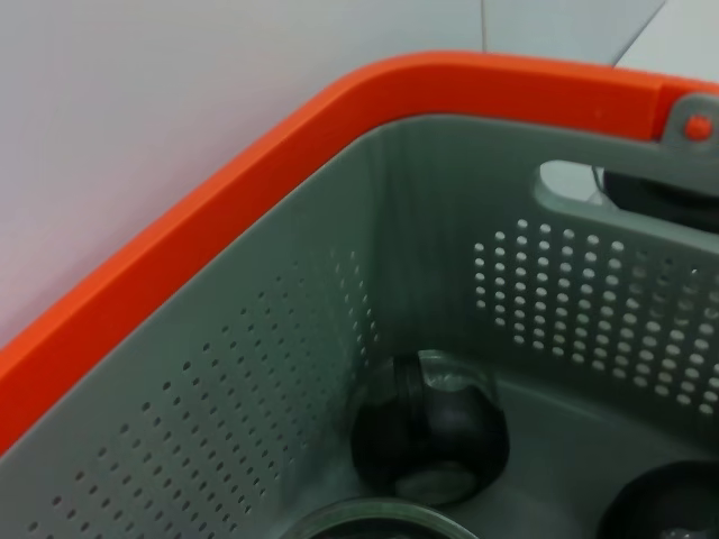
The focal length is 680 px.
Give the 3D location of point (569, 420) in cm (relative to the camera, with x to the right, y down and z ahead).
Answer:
(11.2, 7.6, 35.5)

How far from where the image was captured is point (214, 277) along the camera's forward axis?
9.66 inches

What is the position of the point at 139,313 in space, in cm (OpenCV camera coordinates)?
(-7.0, 1.3, 22.5)

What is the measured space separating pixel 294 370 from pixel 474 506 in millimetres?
113

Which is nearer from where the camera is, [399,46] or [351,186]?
[351,186]

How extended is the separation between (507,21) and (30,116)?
0.974 ft

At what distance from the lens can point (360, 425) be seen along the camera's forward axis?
33.5 cm

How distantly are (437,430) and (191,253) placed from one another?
0.147 m

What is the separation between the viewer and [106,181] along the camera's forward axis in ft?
0.769

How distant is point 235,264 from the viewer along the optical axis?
0.251 metres

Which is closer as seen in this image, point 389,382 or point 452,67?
point 452,67

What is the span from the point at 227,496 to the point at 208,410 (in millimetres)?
56

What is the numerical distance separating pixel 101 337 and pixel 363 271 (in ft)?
0.441

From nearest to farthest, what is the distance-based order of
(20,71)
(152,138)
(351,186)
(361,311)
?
(20,71), (152,138), (351,186), (361,311)

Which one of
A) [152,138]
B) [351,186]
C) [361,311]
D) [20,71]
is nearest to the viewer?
[20,71]

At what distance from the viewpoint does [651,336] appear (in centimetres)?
30.7

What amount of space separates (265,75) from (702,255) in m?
0.183

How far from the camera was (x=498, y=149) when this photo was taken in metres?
0.278

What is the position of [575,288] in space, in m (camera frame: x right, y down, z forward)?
(0.101, 0.006, 0.311)

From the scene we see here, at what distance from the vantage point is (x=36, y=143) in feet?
0.693

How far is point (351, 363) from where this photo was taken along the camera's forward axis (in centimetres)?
34.3

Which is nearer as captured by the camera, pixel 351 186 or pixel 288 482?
pixel 351 186

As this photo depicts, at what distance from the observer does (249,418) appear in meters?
0.295
